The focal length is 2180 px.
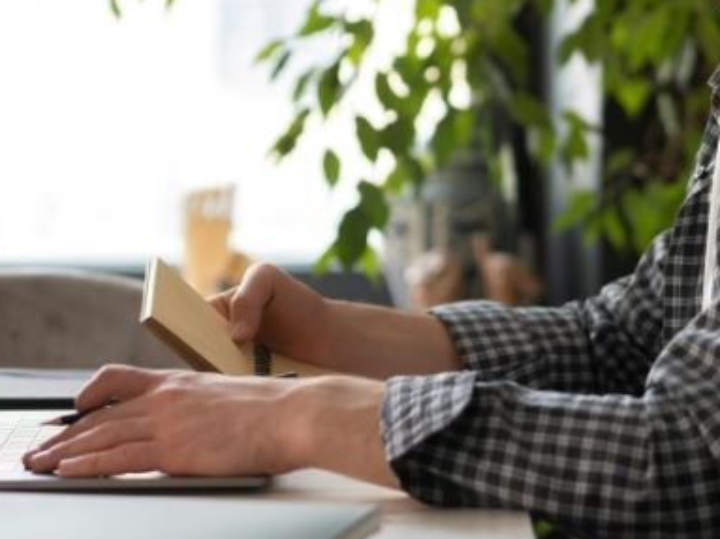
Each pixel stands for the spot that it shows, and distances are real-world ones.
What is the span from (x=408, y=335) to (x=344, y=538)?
0.54 metres

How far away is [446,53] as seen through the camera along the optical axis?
2456 mm

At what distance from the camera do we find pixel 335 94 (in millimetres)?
2362

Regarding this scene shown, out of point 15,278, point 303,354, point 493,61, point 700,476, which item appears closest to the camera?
point 700,476

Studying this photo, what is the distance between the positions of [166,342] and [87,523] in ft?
1.06

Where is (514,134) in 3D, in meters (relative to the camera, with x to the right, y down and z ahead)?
(0.24, -0.21, 3.37)

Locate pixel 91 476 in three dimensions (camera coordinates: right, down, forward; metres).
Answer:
(-0.17, 0.13, 1.36)

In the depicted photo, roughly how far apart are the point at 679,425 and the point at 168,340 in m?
0.40

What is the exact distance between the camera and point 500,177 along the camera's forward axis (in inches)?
130

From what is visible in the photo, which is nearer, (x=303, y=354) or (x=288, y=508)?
(x=288, y=508)

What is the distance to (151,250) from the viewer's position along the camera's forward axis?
3671mm

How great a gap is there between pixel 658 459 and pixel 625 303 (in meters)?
0.53

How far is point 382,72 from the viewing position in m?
2.43

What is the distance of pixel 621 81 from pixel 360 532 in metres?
1.41

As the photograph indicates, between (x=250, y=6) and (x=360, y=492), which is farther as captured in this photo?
(x=250, y=6)

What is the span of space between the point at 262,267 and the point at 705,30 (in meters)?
0.82

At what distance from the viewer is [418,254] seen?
3.26 metres

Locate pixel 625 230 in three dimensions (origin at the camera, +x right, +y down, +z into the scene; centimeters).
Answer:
(33, -5, 269)

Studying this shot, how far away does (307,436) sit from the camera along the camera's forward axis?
133 centimetres

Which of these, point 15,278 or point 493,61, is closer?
point 15,278

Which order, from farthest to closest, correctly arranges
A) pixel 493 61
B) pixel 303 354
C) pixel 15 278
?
pixel 493 61
pixel 15 278
pixel 303 354

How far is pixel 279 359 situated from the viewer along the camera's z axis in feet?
5.59

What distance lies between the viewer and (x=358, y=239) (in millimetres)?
2429
